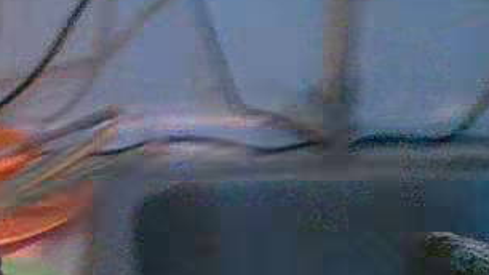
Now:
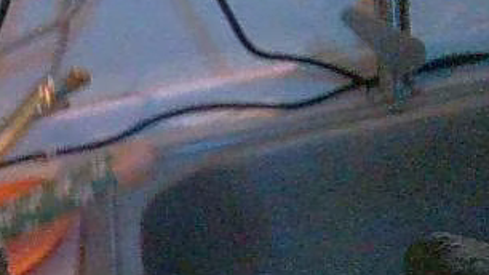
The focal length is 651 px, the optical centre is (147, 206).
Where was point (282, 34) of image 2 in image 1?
[263, 95]
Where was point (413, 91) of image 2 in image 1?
[351, 157]
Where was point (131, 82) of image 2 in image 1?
[143, 109]
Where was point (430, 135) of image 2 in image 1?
[356, 189]
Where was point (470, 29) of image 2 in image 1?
[405, 116]
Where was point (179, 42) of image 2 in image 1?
[185, 86]
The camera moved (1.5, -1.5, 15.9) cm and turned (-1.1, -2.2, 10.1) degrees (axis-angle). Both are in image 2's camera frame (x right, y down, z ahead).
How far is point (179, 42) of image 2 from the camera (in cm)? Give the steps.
Same point in image 1: (185, 86)
Lens distortion: small
With the camera's turn undone = (185, 86) rotated by (1.1, 2.2, -10.1) degrees = (187, 66)
Shift in y = 66 - 42 = 24 px
Pixels from centre = 66 - 206 = -140 px
Depth = (focal length * move down - pixels from centre * move ahead) / shift = (651 * (-1.5) - (-140) * 15.9) / 24 = (-976.5 - (-2226)) / 24 = 1249.5 / 24 = 52.1 cm
